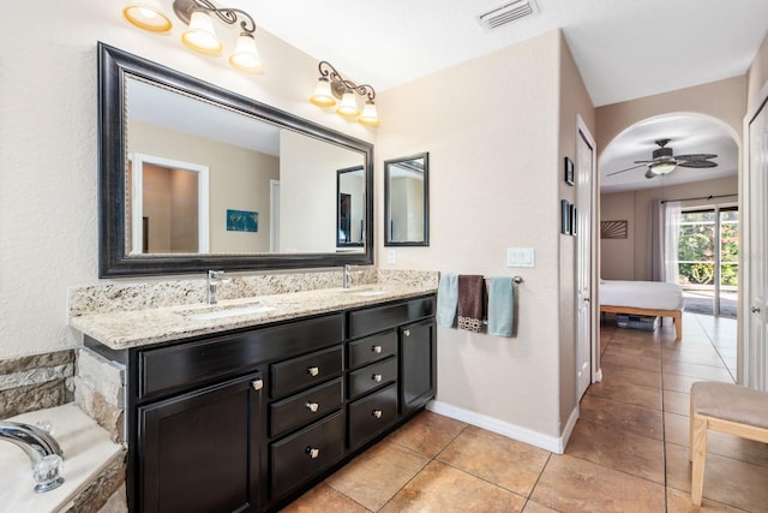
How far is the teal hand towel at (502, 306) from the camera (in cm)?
224.4
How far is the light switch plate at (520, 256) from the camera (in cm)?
223.1
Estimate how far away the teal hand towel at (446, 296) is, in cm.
249.4
